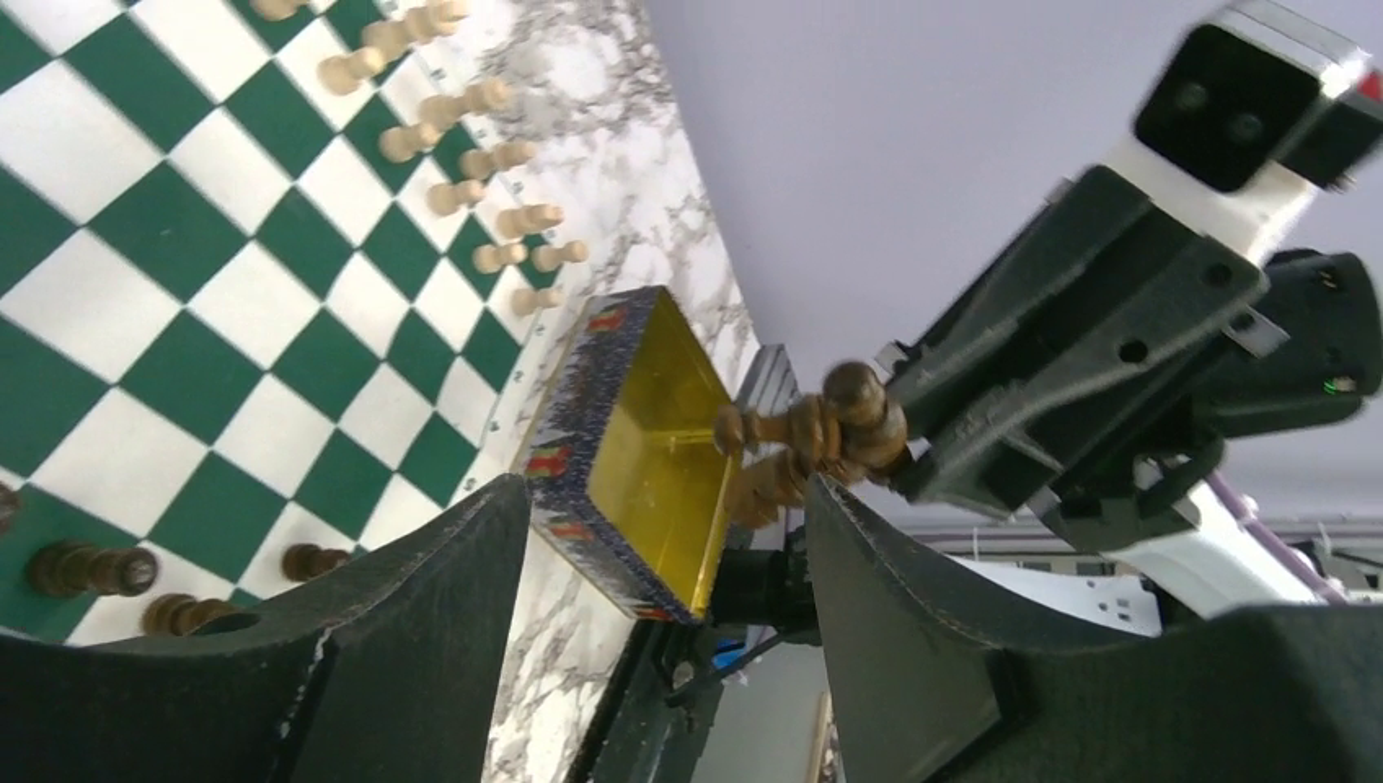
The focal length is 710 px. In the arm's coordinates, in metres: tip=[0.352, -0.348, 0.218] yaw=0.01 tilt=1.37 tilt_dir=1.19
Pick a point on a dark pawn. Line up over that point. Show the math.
Dark pawn: at (74, 570)
Going straight down, the gripper lands at: (151, 528)
Error right in the image ≈ -0.025 m
Error up in the image ≈ -0.015 m
Image right, in the arm's axes = (cos(yaw), sin(yaw)) = (cos(0.01), sin(0.01)) = (1.000, 0.010)
Image up, in the arm's axes = (-sin(yaw), cos(yaw)) = (-0.010, 1.000)
Move = error right * image right + error up * image up = -0.025 * (1.000, 0.010) + (-0.015) * (-0.010, 1.000) = (-0.025, -0.015) m
Goal = tip + move = (0.352, -0.348) + (-0.025, -0.015) = (0.327, -0.363) m
Distance to move = sqrt((-0.025)^2 + (-0.015)^2) = 0.029 m
Lined up already (within 0.02 m)? 0.029 >= 0.02, so no
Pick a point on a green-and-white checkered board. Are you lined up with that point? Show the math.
Green-and-white checkered board: at (261, 335)
Going straight down, the gripper lands at: (151, 528)
Error right in the image ≈ 0.024 m
Error up in the image ≈ 0.078 m
Image right, in the arm's axes = (cos(yaw), sin(yaw)) = (cos(0.01), sin(0.01)) = (1.000, 0.010)
Image up, in the arm's axes = (-sin(yaw), cos(yaw)) = (-0.010, 1.000)
Move = error right * image right + error up * image up = 0.024 * (1.000, 0.010) + 0.078 * (-0.010, 1.000) = (0.023, 0.078) m
Goal = tip + move = (0.352, -0.348) + (0.023, 0.078) = (0.375, -0.270) m
Distance to move = sqrt(0.023^2 + 0.078^2) = 0.081 m
Lined up (within 0.02 m)? 0.081 >= 0.02, so no
